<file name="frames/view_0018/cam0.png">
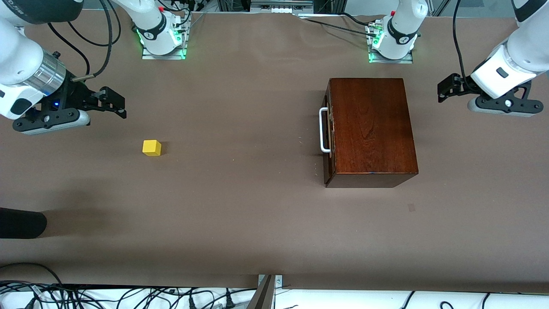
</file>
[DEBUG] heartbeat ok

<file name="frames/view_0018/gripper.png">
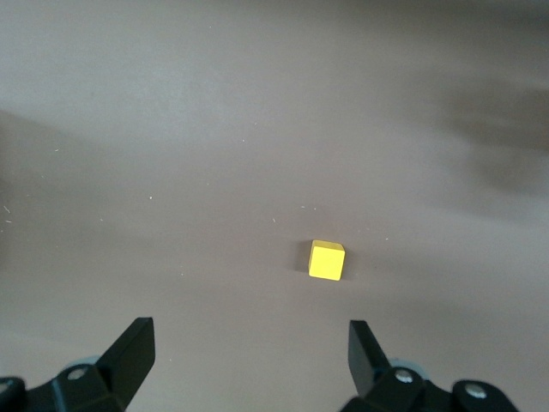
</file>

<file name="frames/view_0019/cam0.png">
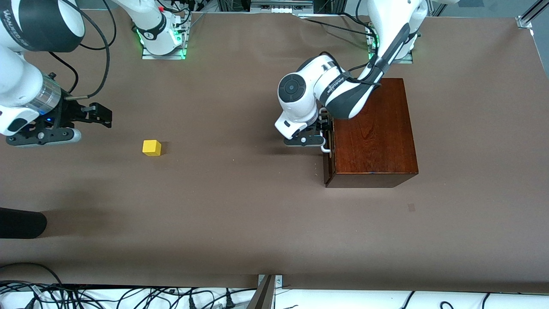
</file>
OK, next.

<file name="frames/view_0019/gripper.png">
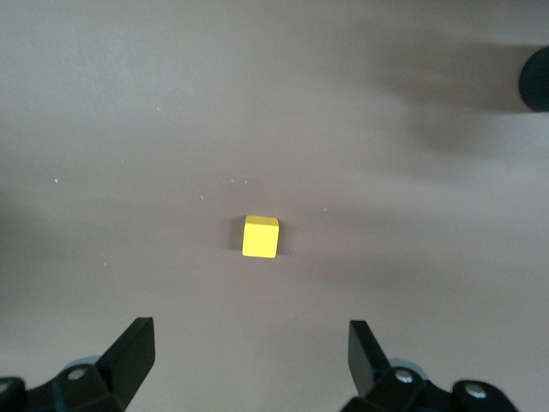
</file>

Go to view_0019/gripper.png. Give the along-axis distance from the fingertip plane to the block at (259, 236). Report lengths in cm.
I'd say 31.9 cm.
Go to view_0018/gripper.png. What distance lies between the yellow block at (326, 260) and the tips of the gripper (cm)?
The gap is 36.9 cm.
